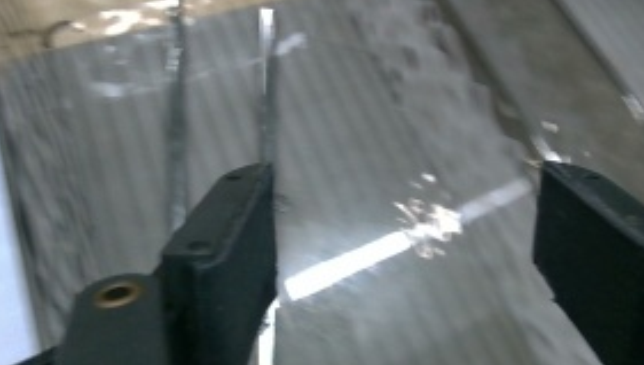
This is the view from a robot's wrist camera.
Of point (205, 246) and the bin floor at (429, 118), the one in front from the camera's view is point (205, 246).
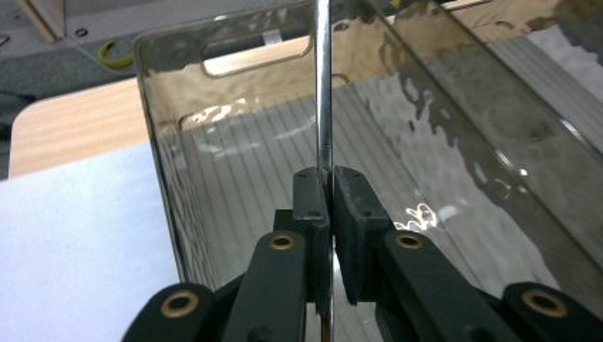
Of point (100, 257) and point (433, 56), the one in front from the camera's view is point (100, 257).
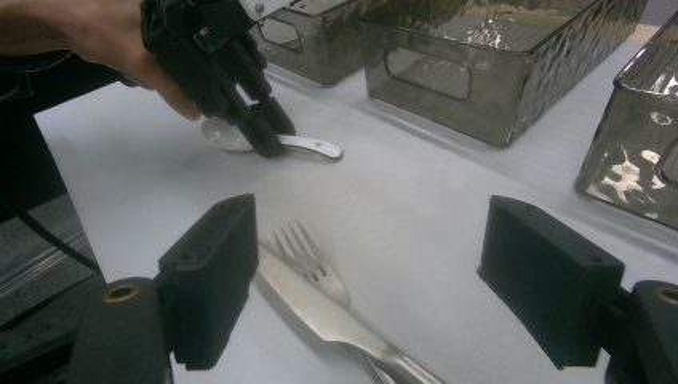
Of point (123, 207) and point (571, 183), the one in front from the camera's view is point (571, 183).
